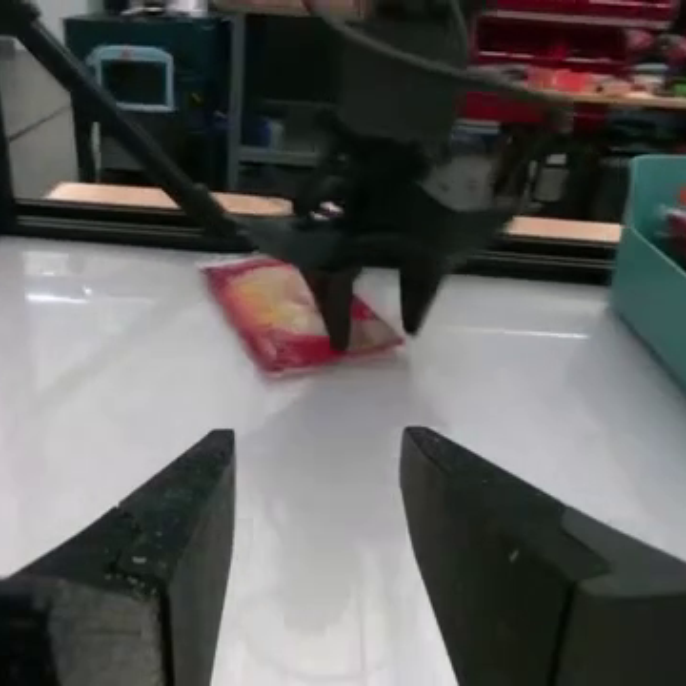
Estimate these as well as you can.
Distance, please: fingertips to the red popcorn bag @ (260,288). Tell me briefly.
My estimate: 39.1 centimetres.
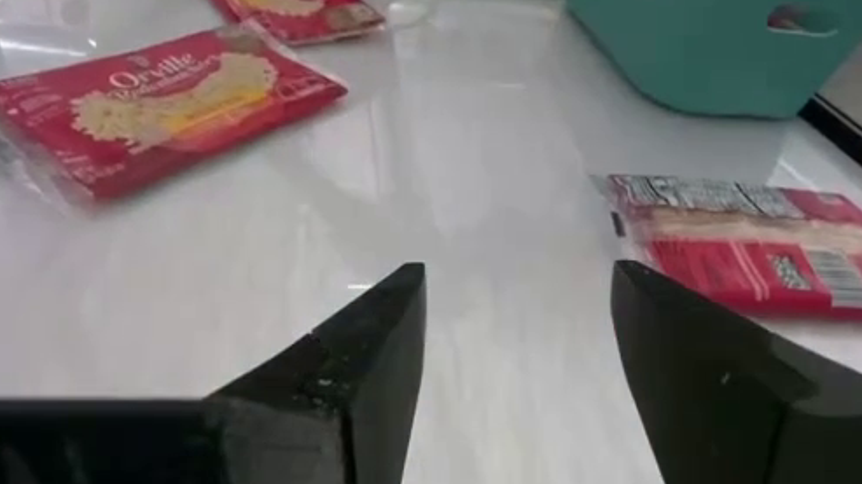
Distance, please: fingertips to the bin @ (688,37). Tell me briefly.
My estimate: 34.0 centimetres.
